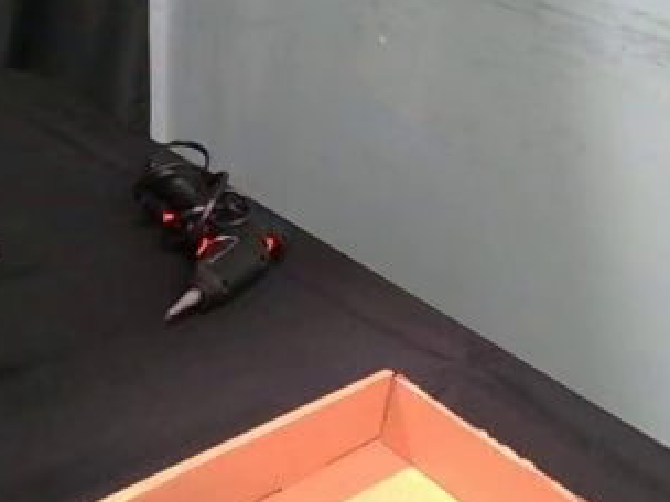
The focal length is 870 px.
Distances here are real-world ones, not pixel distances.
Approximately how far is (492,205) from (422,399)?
0.454 metres

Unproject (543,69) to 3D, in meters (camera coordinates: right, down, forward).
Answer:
(0.179, -0.156, 0.760)

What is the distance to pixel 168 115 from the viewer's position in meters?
1.168

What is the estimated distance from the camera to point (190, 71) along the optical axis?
1.112 meters

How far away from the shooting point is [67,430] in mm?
395

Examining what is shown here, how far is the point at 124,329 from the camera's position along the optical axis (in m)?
0.475

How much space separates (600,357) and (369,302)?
0.331 m

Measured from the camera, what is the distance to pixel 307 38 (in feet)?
3.131

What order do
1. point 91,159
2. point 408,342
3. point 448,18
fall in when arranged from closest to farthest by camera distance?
1. point 408,342
2. point 91,159
3. point 448,18

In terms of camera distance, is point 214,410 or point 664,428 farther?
point 664,428

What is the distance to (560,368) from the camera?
816mm

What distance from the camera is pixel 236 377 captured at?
1.489 feet

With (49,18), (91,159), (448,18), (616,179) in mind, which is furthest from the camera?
(49,18)

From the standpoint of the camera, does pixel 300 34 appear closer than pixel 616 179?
No

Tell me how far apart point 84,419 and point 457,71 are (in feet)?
1.771

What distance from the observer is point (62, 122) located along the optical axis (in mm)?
716

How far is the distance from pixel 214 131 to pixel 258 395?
2.326 feet

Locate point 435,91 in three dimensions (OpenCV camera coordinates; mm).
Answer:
(96, -154, 848)

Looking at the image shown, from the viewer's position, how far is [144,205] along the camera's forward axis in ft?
1.869

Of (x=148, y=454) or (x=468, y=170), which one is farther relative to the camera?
(x=468, y=170)

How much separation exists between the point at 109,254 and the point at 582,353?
1.497ft

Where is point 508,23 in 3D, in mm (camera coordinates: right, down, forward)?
(151, -200, 775)

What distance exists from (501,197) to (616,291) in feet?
0.451
